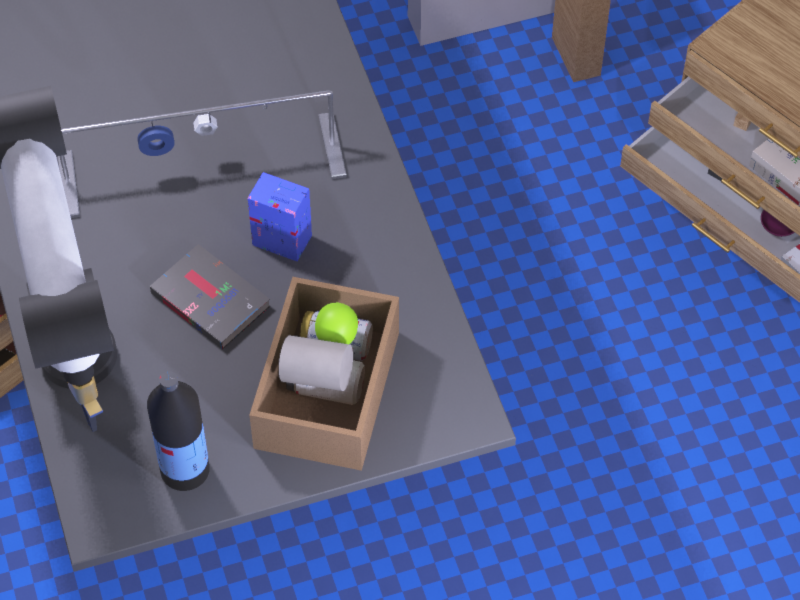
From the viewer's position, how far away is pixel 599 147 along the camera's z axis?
5.103m

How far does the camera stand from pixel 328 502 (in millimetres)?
4542

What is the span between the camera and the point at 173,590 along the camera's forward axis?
4422 mm

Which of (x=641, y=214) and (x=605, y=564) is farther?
(x=641, y=214)

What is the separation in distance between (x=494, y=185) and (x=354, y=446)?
1658 millimetres

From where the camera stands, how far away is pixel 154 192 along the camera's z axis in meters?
3.910

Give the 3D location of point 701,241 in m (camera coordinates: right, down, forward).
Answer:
(0.745, -0.145, 4.943)

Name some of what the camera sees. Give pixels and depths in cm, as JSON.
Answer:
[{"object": "bottle", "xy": [178, 433], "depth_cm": 337.8}]

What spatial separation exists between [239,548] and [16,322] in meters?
0.966

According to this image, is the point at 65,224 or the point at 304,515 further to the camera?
the point at 304,515

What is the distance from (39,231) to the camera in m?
2.940

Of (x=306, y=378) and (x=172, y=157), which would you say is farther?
(x=172, y=157)

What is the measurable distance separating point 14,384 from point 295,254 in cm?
117.1

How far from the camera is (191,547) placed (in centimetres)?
448.0

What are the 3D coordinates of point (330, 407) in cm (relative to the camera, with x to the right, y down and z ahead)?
(-12.6, 19.6, 364.0)

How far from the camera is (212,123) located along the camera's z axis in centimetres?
384.2

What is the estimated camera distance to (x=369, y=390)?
3.524 m

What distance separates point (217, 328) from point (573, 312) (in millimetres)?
1352
